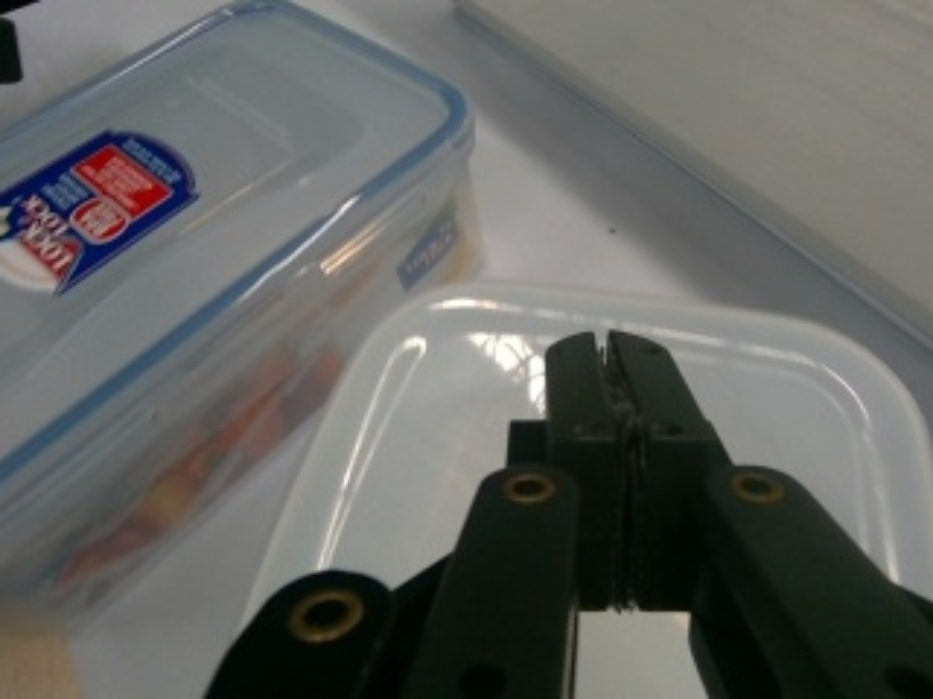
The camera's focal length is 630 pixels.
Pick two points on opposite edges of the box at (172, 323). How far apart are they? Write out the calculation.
Actual span ≈ 12.6 cm
Edge pixels: (7, 134), (277, 444)
Apparent span = √((277 − 7)² + (444 − 134)²) = 411 px
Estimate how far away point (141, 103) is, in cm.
20.3
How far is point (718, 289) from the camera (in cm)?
22.7
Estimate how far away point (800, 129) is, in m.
0.249
